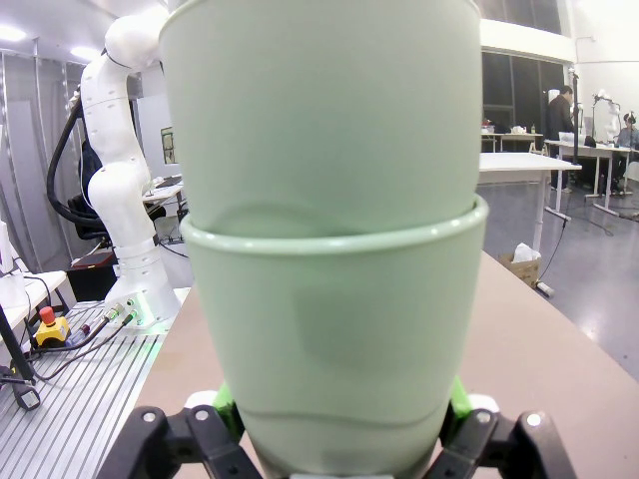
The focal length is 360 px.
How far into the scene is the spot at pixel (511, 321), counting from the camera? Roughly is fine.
18 inches.
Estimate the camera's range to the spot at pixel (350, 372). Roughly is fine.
3 inches.
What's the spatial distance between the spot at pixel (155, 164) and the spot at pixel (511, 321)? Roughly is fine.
152 inches.
